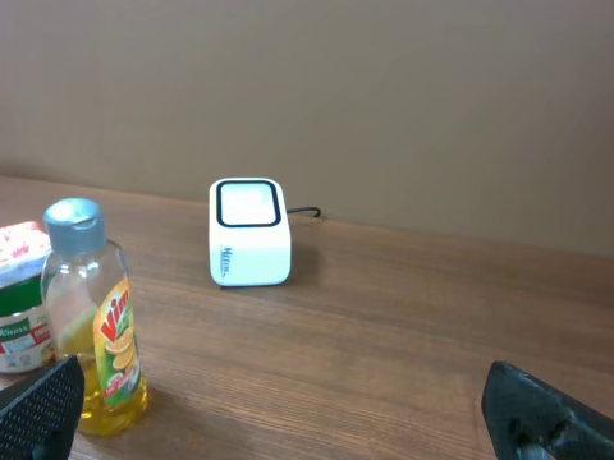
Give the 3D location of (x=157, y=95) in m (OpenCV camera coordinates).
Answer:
(-0.226, -0.204, 0.613)

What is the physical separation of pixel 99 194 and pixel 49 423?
2.229 feet

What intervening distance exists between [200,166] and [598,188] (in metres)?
0.551

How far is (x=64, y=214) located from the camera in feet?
0.743

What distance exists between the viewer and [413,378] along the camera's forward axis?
0.352 metres

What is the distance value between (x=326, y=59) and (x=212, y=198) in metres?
0.238

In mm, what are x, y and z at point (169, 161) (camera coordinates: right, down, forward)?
(-222, -110, 657)

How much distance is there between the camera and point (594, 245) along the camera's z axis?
576 mm

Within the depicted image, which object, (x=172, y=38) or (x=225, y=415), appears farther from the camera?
(x=172, y=38)

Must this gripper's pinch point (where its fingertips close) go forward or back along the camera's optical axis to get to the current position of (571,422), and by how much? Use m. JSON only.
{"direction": "back", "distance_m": 0.025}

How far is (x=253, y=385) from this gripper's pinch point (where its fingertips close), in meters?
0.257

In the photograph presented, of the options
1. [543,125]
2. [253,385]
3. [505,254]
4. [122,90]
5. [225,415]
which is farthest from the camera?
[122,90]

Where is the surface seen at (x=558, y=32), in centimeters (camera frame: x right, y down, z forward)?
(28.3, -22.3, 48.0)

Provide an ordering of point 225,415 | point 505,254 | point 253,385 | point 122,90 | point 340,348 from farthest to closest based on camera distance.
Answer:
point 122,90 > point 505,254 > point 340,348 > point 253,385 > point 225,415

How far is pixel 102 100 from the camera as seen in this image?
0.635 m

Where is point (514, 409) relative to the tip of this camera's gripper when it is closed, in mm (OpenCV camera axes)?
(47, 1, -10)

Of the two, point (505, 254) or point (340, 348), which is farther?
point (505, 254)

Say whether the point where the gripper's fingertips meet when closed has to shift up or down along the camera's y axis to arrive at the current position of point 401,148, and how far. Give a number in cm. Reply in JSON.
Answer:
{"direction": "up", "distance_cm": 14.5}

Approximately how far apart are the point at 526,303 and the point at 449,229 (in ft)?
0.553

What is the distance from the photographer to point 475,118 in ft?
1.759

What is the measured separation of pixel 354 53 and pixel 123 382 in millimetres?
458

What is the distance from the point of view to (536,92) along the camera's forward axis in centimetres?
51.0

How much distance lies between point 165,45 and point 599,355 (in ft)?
2.073

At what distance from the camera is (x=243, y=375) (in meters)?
0.342

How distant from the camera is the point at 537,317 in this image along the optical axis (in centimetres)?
44.2

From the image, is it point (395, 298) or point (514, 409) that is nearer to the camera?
point (514, 409)

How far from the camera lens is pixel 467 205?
587 mm
